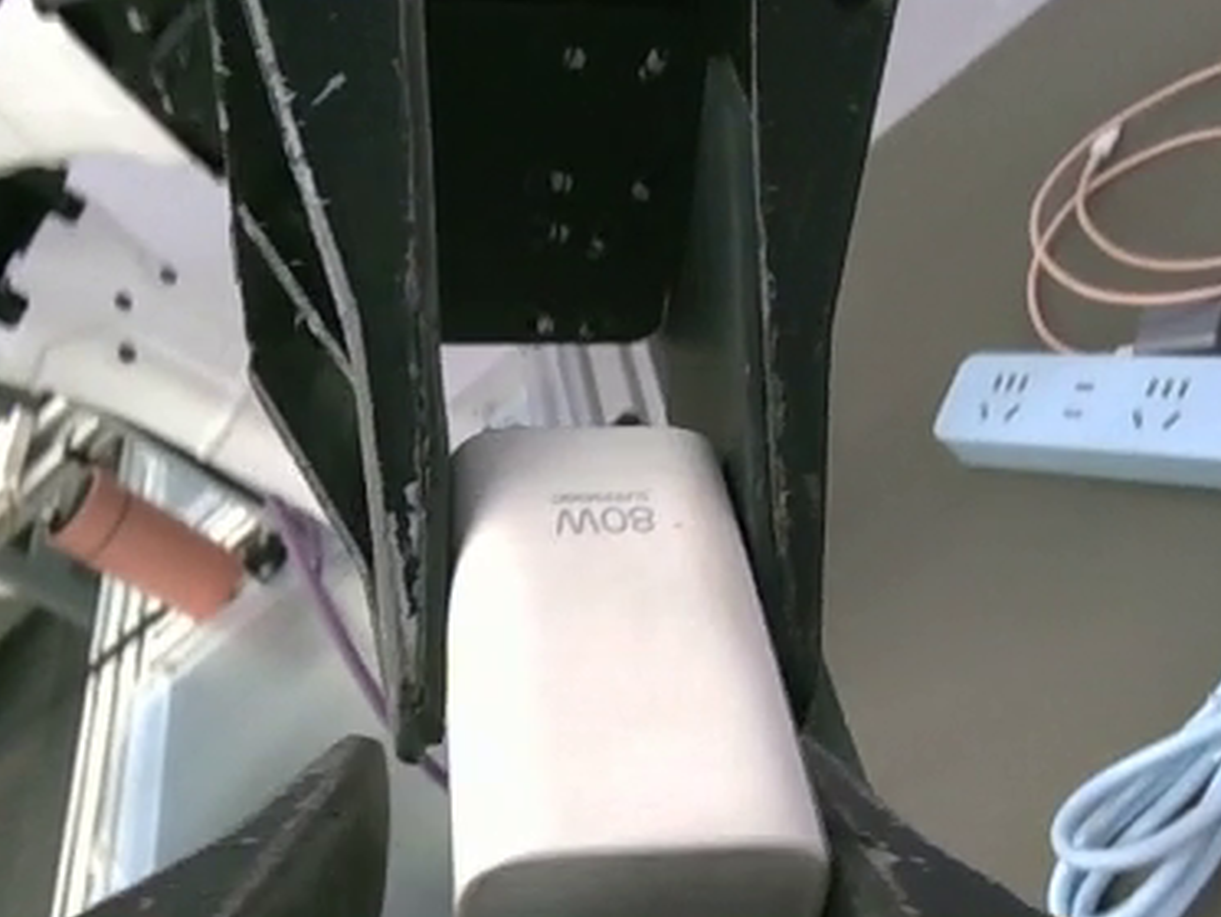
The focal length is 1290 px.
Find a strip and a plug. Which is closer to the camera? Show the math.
Strip: at (1157, 420), depth ≈ 48.4 cm
Plug: at (626, 836), depth ≈ 10.2 cm
Comparison: 10.2 < 48.4
Closer: plug
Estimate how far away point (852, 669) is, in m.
0.562
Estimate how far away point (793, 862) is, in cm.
10.4
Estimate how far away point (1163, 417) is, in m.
0.482
